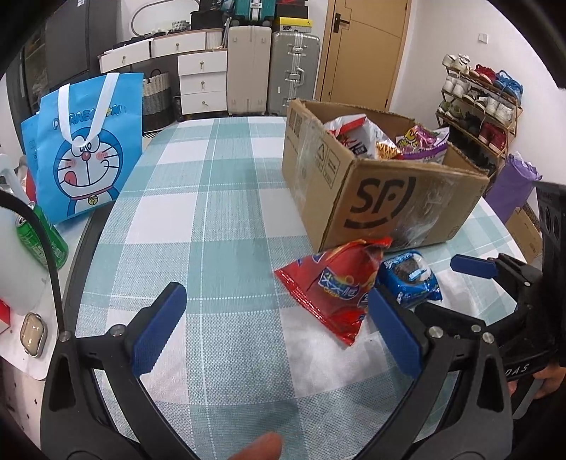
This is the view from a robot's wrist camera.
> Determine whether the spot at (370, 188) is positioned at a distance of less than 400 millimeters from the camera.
yes
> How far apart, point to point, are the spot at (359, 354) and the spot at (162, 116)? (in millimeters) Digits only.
2318
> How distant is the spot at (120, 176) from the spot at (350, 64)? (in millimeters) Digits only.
3167
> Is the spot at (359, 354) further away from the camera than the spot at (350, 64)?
no
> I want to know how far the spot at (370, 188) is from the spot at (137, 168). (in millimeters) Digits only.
399
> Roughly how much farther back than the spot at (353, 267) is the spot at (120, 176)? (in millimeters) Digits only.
260
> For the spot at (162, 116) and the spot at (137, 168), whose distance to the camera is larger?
spot at (162, 116)
